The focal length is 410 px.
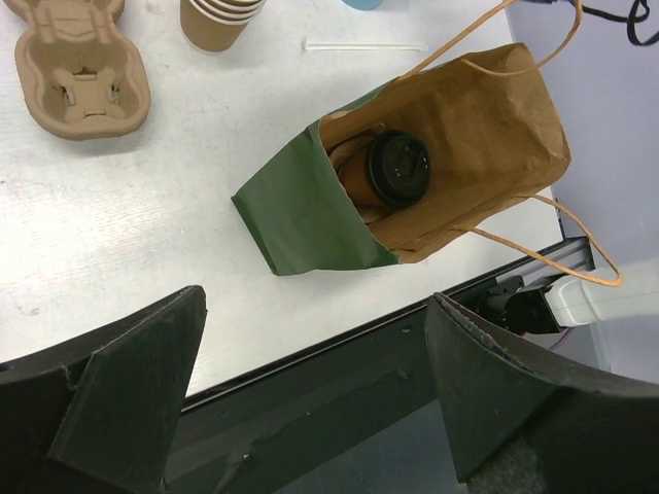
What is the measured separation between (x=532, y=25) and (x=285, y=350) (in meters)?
0.746

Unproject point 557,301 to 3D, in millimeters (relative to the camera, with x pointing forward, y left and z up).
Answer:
(500, -287, -61)

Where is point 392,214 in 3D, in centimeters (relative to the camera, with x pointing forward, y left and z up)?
(47.8, -7.7, 4.4)

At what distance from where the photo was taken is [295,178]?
31.1cm

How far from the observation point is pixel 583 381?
0.225 feet

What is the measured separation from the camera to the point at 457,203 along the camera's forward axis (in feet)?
1.297

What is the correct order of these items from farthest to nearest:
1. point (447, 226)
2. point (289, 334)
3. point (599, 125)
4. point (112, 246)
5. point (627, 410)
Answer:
1. point (599, 125)
2. point (289, 334)
3. point (112, 246)
4. point (447, 226)
5. point (627, 410)

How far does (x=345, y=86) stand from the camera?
57.1 centimetres

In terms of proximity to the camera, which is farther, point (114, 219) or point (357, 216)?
point (114, 219)

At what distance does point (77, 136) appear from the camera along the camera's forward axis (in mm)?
374

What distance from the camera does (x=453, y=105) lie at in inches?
16.27

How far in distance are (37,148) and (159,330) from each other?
406mm

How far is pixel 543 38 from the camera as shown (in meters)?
0.744

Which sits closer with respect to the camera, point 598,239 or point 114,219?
point 114,219

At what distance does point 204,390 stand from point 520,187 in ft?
1.287

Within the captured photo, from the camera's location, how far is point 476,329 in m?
0.102

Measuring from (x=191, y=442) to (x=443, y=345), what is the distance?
41.8 centimetres
